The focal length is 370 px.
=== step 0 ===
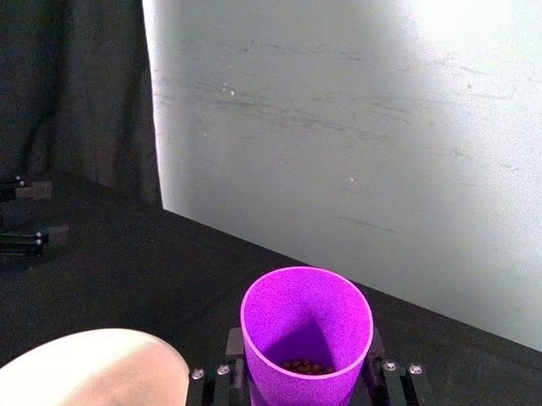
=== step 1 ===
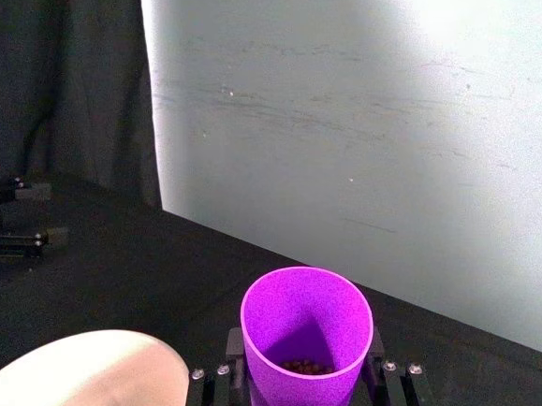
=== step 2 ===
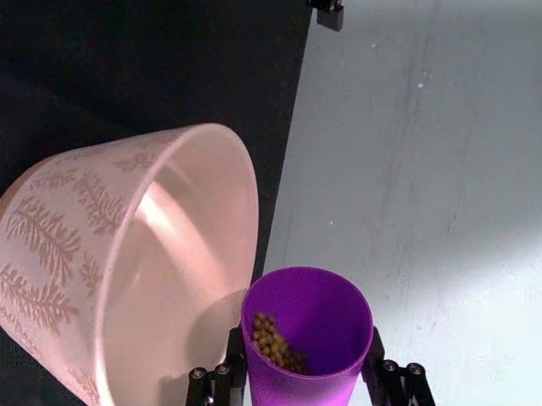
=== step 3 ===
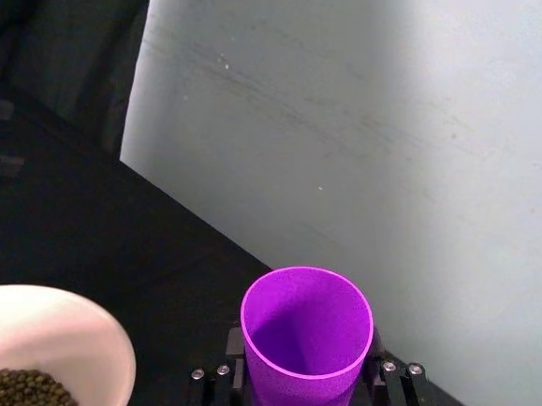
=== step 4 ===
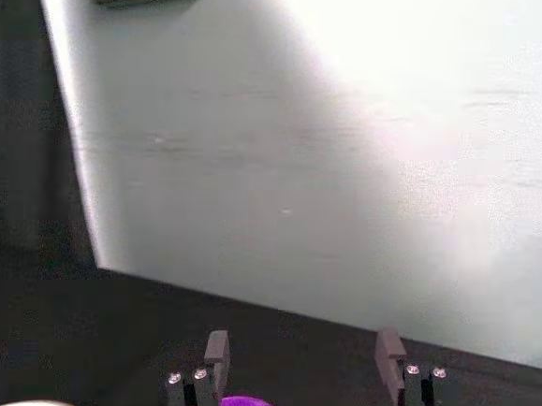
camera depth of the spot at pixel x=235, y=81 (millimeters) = 748
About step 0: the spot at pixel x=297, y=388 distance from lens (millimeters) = 126
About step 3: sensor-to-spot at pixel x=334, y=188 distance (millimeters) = 756
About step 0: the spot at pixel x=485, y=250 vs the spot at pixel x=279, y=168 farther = spot at pixel x=279, y=168
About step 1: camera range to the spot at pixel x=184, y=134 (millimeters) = 984
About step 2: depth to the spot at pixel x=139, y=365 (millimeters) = 174
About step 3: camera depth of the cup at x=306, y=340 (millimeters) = 170
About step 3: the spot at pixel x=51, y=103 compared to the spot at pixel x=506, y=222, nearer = spot at pixel x=506, y=222
